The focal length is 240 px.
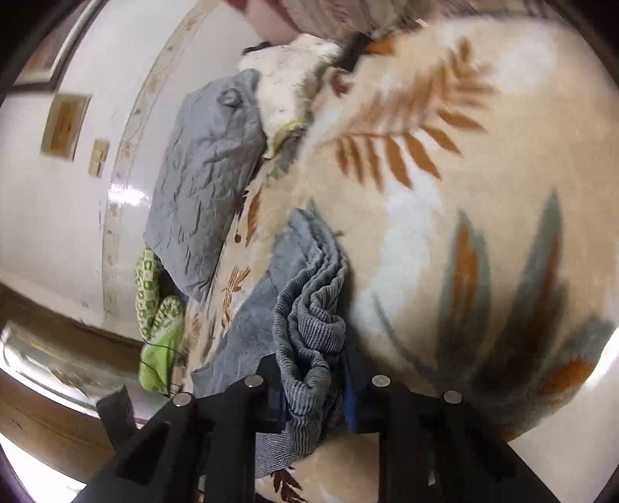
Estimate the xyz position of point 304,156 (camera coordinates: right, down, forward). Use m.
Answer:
(-0.013, -0.153, 0.289)

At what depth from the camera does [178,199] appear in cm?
55.2

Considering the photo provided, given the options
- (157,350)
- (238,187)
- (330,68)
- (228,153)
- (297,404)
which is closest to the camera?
(297,404)

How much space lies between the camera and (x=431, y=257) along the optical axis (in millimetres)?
108

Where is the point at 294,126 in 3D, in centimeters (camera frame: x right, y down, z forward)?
(-3.0, -23.1, 32.5)

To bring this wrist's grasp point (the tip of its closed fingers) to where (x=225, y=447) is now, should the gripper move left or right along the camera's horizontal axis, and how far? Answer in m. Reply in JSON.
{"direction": "left", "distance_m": 0.025}

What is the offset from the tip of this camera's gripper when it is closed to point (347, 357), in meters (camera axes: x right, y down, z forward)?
(0.014, 0.002, -0.029)

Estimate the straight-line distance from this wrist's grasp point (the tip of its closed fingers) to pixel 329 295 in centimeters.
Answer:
2.6

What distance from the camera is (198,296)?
2.164 feet

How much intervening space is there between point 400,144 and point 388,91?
0.07 meters

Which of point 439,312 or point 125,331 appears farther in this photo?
point 125,331

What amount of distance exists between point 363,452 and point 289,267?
5.58 inches

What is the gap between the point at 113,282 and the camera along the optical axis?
100.7 centimetres

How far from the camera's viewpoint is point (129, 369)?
101.6 cm

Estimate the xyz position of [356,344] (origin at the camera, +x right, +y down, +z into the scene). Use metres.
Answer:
(0.025, 0.042, 0.133)

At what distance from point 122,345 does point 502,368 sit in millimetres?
1709

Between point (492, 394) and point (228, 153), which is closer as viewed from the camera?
point (492, 394)

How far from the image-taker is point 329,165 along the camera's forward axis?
0.679 feet

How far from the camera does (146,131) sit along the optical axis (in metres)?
0.68

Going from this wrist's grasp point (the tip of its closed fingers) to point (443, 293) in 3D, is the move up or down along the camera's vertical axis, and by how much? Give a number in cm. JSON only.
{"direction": "up", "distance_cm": 2.7}

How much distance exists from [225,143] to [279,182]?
0.788 feet

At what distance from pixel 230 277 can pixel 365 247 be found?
1.207 feet

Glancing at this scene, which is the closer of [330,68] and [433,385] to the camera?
[433,385]

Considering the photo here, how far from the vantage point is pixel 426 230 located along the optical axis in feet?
0.37

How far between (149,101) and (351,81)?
938 millimetres

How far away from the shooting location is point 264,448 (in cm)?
12.6

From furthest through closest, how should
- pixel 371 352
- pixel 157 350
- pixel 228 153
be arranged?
pixel 157 350
pixel 228 153
pixel 371 352
